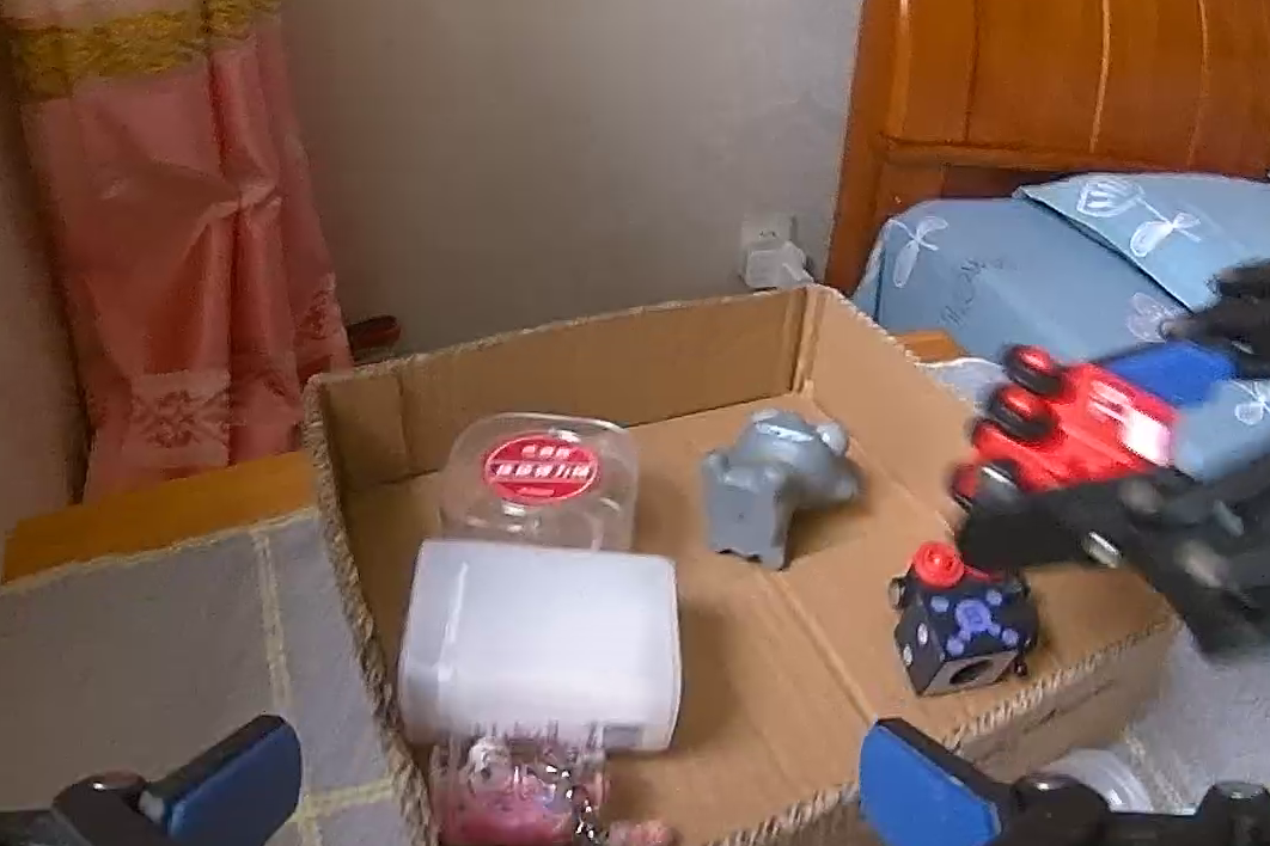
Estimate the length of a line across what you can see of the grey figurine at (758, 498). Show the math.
True span: about 7.2 cm
Edges: (708, 545), (839, 425)
Apparent span = sqrt((839 - 708)^2 + (545 - 425)^2) = 178 px
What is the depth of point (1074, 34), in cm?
90.7
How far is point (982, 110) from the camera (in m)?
0.930
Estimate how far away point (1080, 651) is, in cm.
28.9
